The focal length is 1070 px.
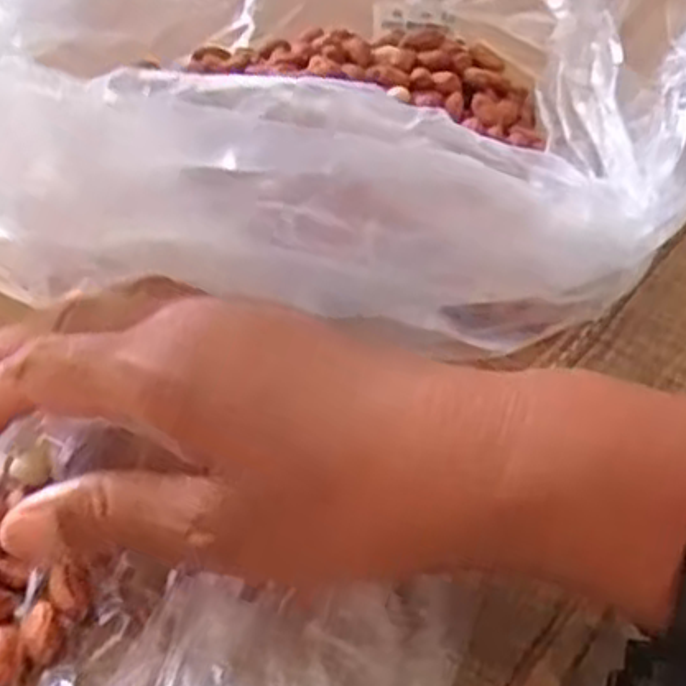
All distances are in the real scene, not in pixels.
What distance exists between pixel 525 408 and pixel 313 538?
0.059m

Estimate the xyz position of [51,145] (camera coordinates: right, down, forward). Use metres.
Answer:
(-0.086, -0.059, 0.329)

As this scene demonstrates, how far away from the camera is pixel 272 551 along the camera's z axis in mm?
259

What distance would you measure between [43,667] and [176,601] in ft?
0.118

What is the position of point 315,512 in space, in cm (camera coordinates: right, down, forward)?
(-0.6, 4.0, 25.7)

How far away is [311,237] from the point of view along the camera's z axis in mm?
339

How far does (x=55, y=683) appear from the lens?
0.288 m

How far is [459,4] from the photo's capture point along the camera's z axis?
0.448 metres

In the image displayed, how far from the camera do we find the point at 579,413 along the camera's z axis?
0.251 metres

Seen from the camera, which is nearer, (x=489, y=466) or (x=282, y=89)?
(x=489, y=466)

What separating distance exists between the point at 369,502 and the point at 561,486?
0.046 meters

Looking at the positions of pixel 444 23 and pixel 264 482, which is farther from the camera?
pixel 444 23

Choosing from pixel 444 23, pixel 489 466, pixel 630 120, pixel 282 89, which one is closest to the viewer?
pixel 489 466

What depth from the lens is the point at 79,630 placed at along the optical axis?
297 millimetres

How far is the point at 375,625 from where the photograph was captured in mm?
286

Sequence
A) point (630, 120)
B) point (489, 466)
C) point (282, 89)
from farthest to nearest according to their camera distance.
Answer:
1. point (630, 120)
2. point (282, 89)
3. point (489, 466)

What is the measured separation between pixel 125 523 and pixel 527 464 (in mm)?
99

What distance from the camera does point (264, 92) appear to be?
32.7cm

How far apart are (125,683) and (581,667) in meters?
0.120

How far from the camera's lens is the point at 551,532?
251 mm

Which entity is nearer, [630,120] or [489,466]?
[489,466]

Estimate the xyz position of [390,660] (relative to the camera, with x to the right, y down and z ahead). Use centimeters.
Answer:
(1.3, 8.2, 28.1)

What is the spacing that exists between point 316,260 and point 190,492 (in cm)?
10.5
